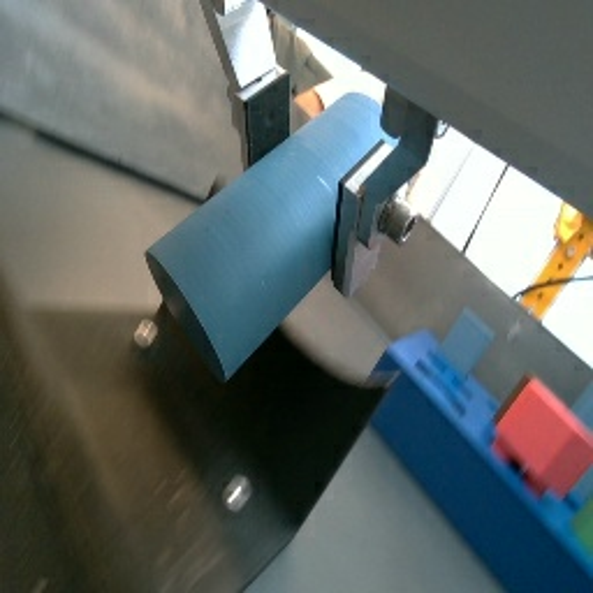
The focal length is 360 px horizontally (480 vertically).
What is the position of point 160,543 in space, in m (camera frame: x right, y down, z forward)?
(-0.043, 0.062, 0.120)

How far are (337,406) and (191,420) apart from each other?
0.222 feet

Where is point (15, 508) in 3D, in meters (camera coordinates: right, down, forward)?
(-0.082, 0.048, 0.107)

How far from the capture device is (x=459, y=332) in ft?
1.41

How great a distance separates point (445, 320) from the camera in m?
0.54

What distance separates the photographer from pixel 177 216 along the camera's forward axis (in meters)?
0.35

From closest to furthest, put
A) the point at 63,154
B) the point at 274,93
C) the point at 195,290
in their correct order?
the point at 195,290, the point at 274,93, the point at 63,154

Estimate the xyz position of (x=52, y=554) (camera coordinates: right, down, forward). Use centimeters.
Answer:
(-6.9, 5.6, 10.4)

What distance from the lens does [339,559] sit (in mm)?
178

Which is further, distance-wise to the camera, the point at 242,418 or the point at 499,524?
the point at 499,524

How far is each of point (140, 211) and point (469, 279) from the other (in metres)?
0.46

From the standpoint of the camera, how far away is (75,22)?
30.8cm

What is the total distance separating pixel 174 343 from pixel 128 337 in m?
0.03

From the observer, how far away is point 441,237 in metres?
0.56

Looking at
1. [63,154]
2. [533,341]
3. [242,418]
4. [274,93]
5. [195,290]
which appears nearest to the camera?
[195,290]

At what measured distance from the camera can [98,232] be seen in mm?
242

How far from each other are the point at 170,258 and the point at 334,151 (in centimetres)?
6.3

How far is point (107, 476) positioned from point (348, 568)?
120 mm

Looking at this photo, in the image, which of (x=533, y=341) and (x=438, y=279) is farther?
(x=438, y=279)

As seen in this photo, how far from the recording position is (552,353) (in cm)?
48.2

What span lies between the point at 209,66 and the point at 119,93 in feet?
0.52

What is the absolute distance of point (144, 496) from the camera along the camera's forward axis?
0.13 metres

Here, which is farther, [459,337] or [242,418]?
[459,337]
